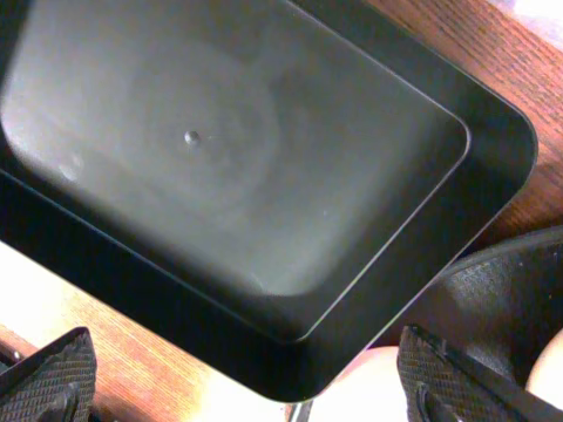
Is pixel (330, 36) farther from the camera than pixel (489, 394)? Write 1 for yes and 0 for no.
1

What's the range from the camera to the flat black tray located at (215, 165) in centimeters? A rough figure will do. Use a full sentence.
The range from the camera to the flat black tray located at (215, 165) is 22 cm.

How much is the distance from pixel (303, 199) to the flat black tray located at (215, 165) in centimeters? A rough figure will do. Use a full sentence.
The Euclidean distance from pixel (303, 199) to the flat black tray located at (215, 165) measures 5 cm.

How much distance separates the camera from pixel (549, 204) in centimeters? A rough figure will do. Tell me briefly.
The photo places pixel (549, 204) at a depth of 21 cm.

